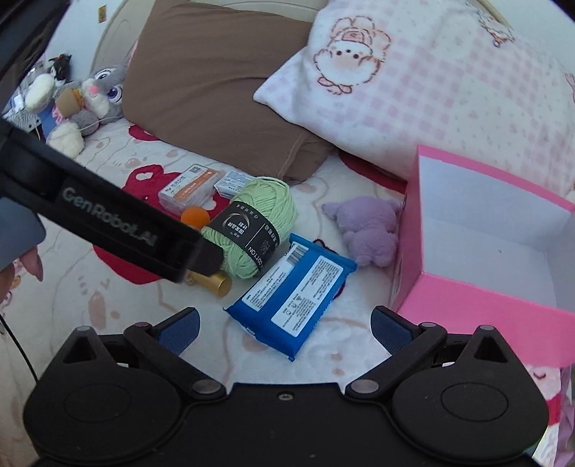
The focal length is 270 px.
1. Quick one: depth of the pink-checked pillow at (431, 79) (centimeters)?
Roughly 28.7 cm
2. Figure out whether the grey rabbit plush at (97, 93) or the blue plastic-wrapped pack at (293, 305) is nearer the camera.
The blue plastic-wrapped pack
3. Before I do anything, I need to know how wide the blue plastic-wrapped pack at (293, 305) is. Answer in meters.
Roughly 0.069 m
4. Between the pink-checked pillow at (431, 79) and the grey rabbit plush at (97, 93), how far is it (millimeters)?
Roughly 808 mm
